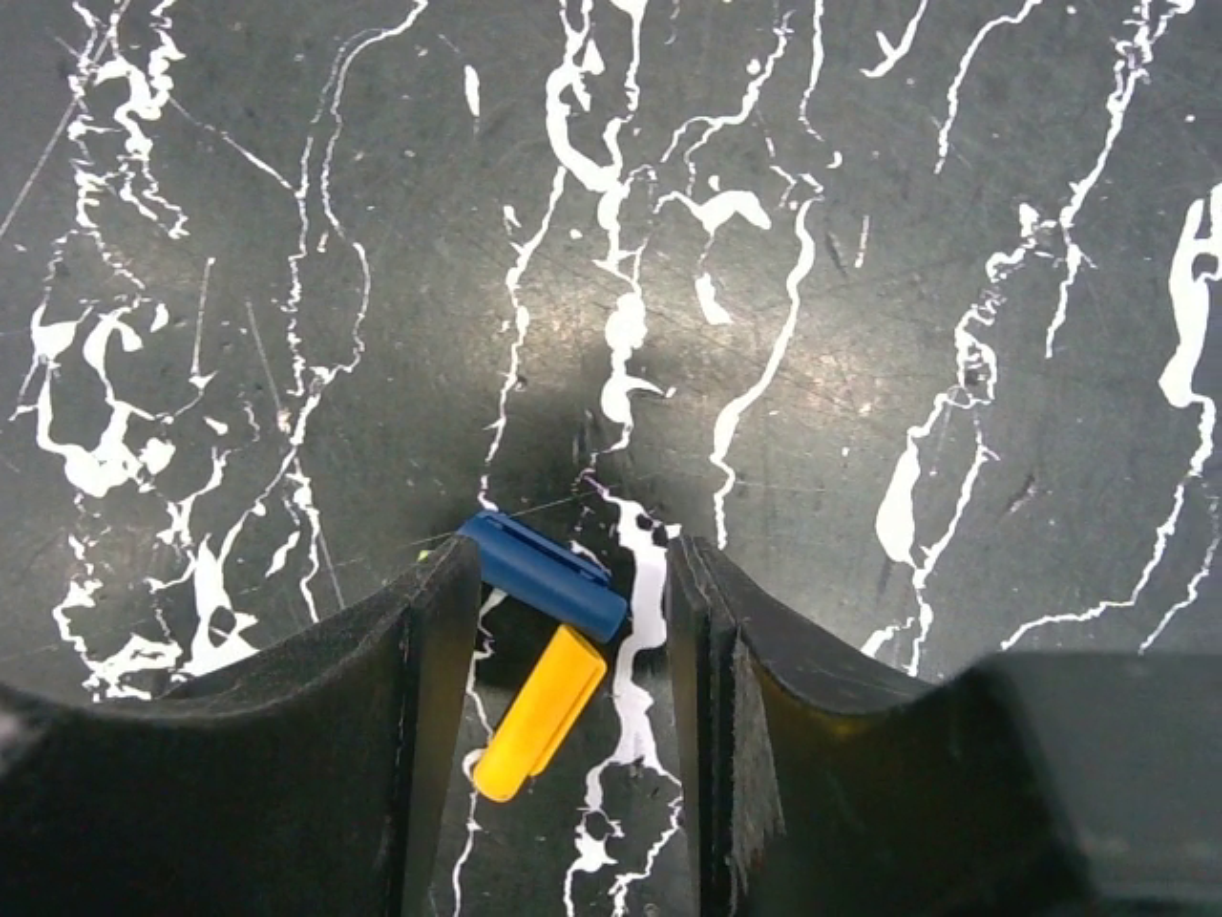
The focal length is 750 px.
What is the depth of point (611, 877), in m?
0.179
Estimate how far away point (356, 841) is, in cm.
7.7
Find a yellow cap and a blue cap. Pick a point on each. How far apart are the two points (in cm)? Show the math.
Yellow cap: pixel (541, 711), depth ≈ 16.7 cm
Blue cap: pixel (545, 574), depth ≈ 16.5 cm
Gap across the image ≈ 3.1 cm
Depth gap = 16.7 - 16.5 = 0.2 cm
Distance = √(gap across the image² + depth gap²) = √(3.1² + 0.2²) = 3.1 cm
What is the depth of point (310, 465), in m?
0.169
